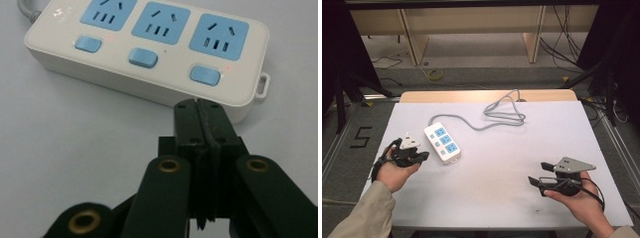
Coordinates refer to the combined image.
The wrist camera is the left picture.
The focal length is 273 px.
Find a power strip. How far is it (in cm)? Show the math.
Pixel: (150, 40)
Edge pixels: (38, 18), (269, 77)
Size in the image = sqrt((269 - 38)**2 + (77 - 18)**2) = 238 px
Physical size ~ 17.5 cm
Distance from the camera = focal length * physical size / size in the image = 273 * 17.5 / 238 = 20.1 cm
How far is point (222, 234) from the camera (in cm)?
15.8
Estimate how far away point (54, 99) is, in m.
0.203
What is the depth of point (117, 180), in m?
0.174
